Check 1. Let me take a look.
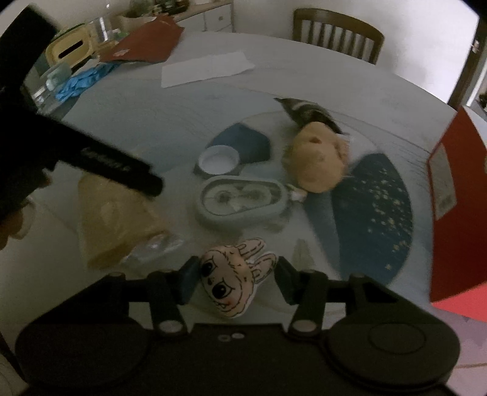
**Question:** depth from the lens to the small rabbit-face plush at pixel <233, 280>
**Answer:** 12.2 cm

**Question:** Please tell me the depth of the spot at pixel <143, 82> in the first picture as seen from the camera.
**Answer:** 35.2 cm

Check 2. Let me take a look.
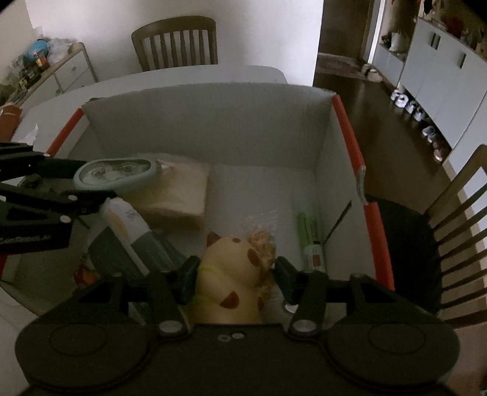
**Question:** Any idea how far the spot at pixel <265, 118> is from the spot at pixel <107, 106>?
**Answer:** 17.2 cm

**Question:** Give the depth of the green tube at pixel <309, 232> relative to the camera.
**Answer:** 20.5 cm

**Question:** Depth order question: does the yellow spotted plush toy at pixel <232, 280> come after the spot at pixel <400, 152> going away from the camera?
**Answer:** No

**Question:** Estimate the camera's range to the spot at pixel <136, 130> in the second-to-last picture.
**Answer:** 27.4 cm

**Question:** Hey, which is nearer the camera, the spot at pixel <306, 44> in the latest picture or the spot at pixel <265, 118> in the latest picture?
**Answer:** The spot at pixel <265, 118> in the latest picture

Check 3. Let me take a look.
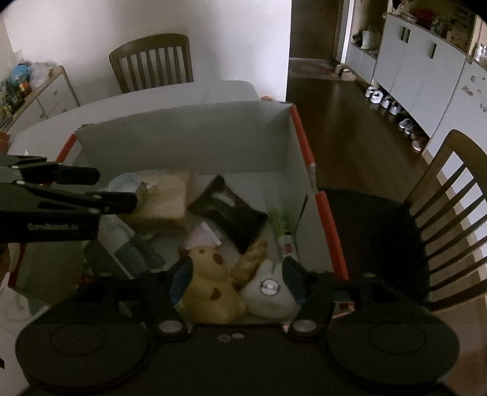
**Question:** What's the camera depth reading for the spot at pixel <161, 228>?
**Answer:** 23.4 cm

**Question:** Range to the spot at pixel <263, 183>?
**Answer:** 29.4 cm

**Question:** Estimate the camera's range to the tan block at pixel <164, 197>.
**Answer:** 23.9 cm

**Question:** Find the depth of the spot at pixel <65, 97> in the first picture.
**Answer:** 36.2 cm

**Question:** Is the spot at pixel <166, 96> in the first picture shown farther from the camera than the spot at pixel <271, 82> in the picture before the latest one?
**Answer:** Yes

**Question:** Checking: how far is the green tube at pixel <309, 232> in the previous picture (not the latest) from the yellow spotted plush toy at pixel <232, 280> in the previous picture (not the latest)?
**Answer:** 11.6 cm

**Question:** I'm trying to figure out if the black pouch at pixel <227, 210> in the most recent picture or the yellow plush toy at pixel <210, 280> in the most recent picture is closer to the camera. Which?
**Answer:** The yellow plush toy

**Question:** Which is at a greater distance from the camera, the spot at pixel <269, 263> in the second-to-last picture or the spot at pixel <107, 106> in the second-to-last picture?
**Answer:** The spot at pixel <107, 106> in the second-to-last picture

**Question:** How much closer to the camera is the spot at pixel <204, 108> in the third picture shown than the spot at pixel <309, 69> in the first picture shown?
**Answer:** 12.9 cm

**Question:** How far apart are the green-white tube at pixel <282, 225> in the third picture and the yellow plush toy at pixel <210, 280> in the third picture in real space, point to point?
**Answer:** 10.6 cm

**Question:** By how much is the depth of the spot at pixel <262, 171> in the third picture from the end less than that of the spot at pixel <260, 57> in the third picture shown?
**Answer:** 79.3 cm

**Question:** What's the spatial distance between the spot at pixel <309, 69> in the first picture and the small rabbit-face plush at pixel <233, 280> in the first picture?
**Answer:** 40.3 cm

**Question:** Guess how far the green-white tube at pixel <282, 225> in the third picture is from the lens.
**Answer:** 24.2 cm

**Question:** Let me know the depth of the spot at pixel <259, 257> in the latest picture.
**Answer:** 21.8 cm

